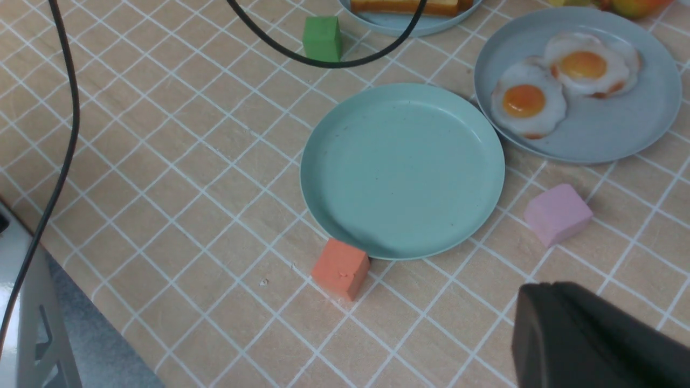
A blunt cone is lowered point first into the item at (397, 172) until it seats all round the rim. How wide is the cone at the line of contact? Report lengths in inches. 6.9
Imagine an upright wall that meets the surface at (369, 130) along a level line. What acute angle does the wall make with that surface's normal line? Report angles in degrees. 1
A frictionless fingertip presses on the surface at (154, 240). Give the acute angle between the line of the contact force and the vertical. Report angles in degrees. 0
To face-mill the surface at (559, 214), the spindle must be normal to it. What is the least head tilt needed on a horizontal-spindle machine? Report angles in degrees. 89
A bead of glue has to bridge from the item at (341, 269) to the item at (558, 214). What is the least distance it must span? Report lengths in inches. 5.4
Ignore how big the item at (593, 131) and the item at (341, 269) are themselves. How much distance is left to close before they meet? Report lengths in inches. 7.0
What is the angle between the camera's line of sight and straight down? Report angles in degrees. 29
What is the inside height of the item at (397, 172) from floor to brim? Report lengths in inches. 0.6
